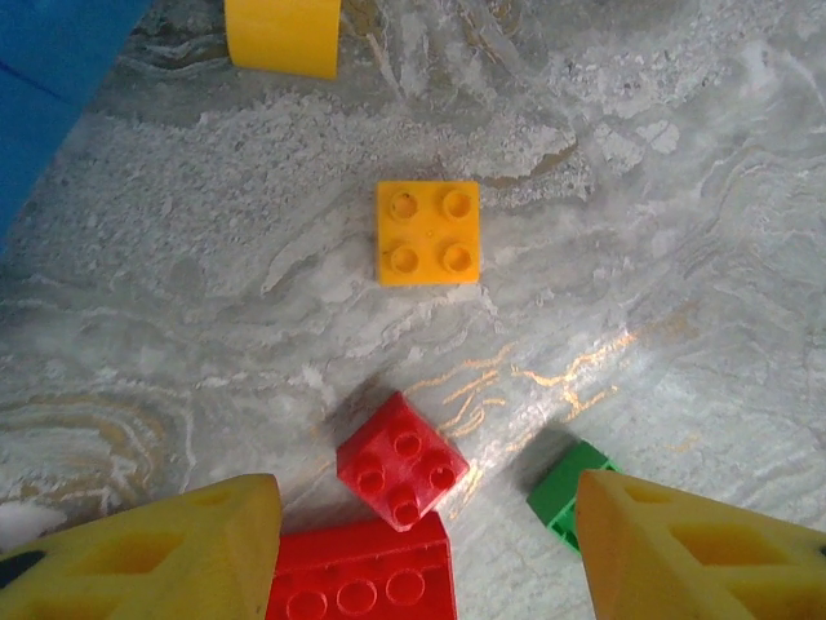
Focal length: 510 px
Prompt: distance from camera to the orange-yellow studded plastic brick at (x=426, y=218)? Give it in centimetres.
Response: approx. 15.5 cm

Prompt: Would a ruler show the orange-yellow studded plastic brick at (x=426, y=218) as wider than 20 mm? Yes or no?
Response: yes

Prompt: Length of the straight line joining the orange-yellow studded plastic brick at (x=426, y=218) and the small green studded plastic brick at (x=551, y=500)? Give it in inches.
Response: approx. 4.2 in

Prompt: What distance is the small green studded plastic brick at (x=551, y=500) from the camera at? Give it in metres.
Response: approx. 0.177 m

